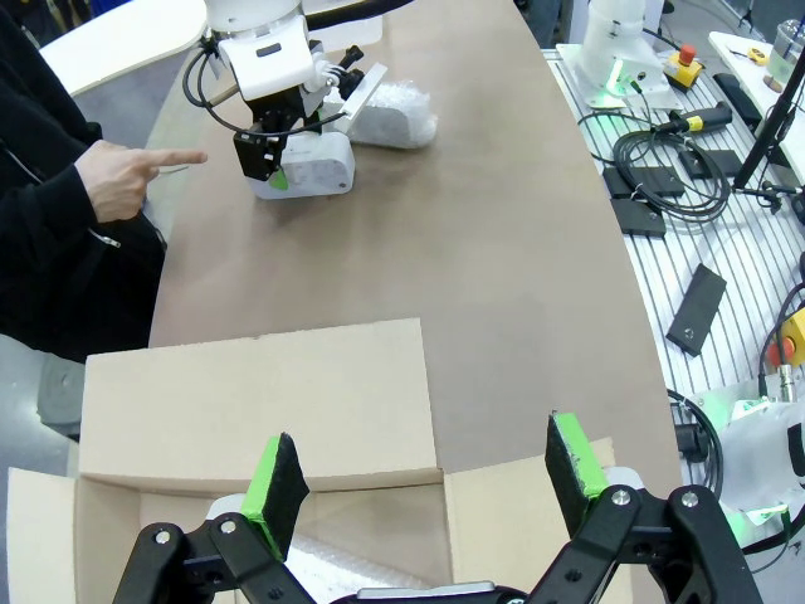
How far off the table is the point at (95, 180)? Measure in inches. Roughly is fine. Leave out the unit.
7
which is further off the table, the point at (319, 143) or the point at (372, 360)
point at (372, 360)
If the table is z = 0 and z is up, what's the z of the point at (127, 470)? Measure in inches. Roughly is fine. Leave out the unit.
4
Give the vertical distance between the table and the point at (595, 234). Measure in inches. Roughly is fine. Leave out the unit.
0
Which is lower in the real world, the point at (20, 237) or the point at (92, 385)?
point at (92, 385)
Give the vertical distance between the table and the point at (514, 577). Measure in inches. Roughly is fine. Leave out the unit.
5
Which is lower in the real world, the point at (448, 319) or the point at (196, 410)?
point at (448, 319)
